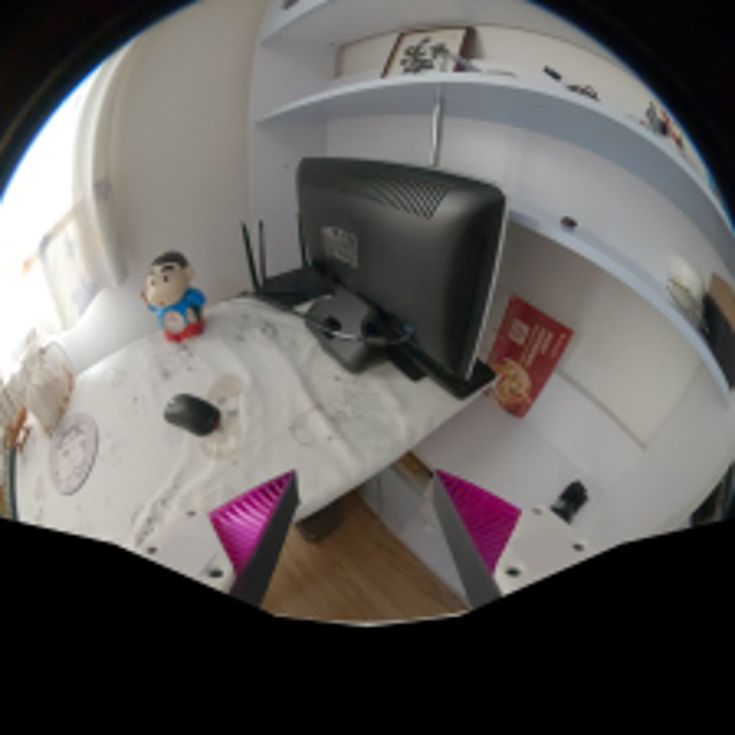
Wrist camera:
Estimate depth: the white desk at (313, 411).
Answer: Approximately 498 millimeters.
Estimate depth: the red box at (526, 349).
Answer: Approximately 616 millimeters.
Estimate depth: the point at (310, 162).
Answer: Approximately 478 millimeters.
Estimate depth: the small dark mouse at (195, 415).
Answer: Approximately 433 millimeters.
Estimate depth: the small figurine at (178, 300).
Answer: Approximately 531 millimeters.
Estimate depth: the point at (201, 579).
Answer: Approximately 55 millimeters.
